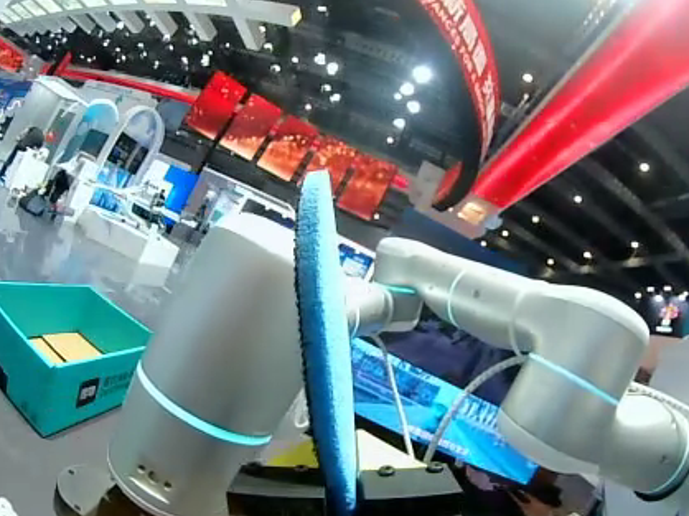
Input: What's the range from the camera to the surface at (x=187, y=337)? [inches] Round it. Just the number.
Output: 6
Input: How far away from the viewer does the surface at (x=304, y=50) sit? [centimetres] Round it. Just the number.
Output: 542
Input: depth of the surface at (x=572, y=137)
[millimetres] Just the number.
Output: 3798
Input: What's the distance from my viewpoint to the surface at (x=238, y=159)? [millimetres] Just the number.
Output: 6631
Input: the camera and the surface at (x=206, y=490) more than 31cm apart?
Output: No.
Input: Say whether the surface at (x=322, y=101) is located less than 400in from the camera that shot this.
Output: Yes.
